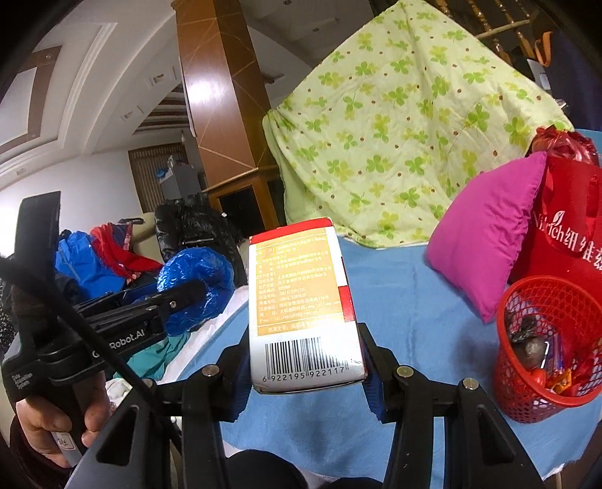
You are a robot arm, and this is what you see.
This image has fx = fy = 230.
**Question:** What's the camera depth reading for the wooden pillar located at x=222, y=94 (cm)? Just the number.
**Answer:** 97.2

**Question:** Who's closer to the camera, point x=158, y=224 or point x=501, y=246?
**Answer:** point x=501, y=246

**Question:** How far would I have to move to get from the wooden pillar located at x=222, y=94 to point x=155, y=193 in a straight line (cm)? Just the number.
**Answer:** 379.1

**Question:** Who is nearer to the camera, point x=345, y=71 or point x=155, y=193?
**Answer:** point x=345, y=71

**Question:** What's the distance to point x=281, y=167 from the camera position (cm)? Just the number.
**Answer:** 122.4

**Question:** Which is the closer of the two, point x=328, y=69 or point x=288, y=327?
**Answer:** point x=288, y=327

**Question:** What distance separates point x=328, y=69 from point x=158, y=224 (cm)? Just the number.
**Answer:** 119.2

